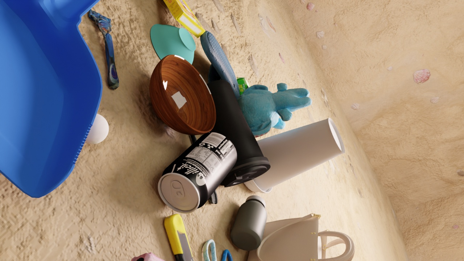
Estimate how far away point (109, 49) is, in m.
0.520
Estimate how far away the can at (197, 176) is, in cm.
54.8
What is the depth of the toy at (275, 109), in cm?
78.1
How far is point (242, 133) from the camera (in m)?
0.638
